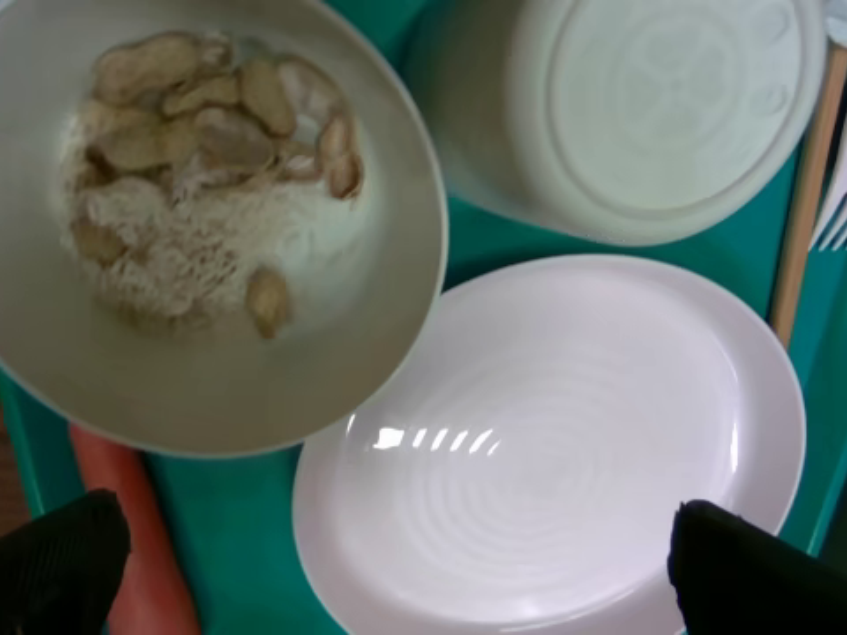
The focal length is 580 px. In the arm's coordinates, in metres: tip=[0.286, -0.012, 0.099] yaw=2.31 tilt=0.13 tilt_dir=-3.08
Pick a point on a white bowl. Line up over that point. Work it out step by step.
White bowl: pixel (232, 395)
Spot straight below the gripper: (376, 351)
Offset right in the image ~ -0.044 m
Offset up in the image ~ -0.020 m
Image right, in the arm's axes = (cos(yaw), sin(yaw)) = (cos(2.31), sin(2.31)) = (-0.674, 0.739)
Image up, in the arm's axes = (-sin(yaw), cos(yaw)) = (-0.739, -0.674)
Move = offset right * image right + offset up * image up = -0.044 * (-0.674, 0.739) + (-0.020) * (-0.739, -0.674) = (0.044, -0.019) m
Target = tip + move = (0.286, -0.012) + (0.044, -0.019) = (0.330, -0.031) m
Length of the move = sqrt(0.044**2 + (-0.019)**2) = 0.048 m
Lined up to begin with (within 0.02 m)? 0.048 >= 0.02, so no
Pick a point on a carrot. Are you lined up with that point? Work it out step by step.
Carrot: pixel (154, 607)
Spot straight below the gripper: (376, 351)
Offset right in the image ~ -0.082 m
Offset up in the image ~ -0.111 m
Image right, in the arm's axes = (cos(yaw), sin(yaw)) = (cos(2.31), sin(2.31)) = (-0.674, 0.739)
Image up, in the arm's axes = (-sin(yaw), cos(yaw)) = (-0.739, -0.674)
Move = offset right * image right + offset up * image up = -0.082 * (-0.674, 0.739) + (-0.111) * (-0.739, -0.674) = (0.137, 0.014) m
Target = tip + move = (0.286, -0.012) + (0.137, 0.014) = (0.423, 0.002) m
Length of the move = sqrt(0.137**2 + 0.014**2) = 0.138 m
Lined up (within 0.02 m)? 0.138 >= 0.02, so no
